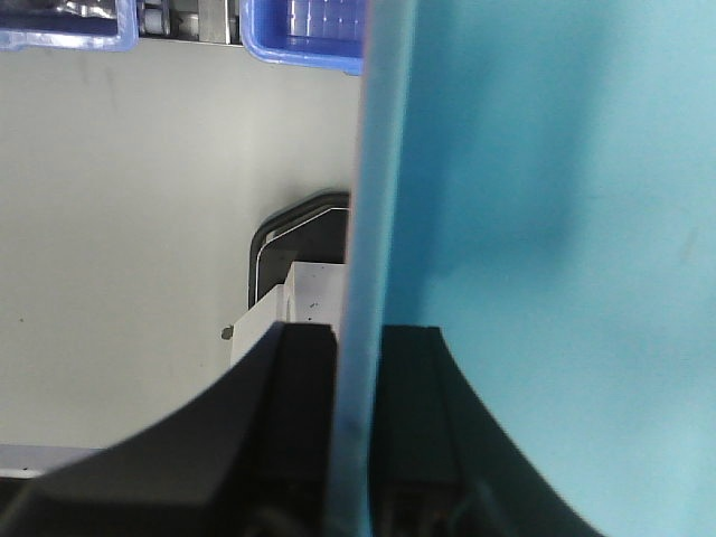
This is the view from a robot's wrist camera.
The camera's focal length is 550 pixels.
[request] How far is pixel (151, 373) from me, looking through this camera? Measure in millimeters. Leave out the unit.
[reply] 1157
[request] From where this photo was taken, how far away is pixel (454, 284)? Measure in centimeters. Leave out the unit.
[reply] 16.4
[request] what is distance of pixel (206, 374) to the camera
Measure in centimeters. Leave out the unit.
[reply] 118.9
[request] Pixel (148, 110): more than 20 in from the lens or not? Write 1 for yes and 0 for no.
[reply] 1
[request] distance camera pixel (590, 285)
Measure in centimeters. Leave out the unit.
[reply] 16.4
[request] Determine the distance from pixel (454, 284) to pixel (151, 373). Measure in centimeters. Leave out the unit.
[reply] 111.2
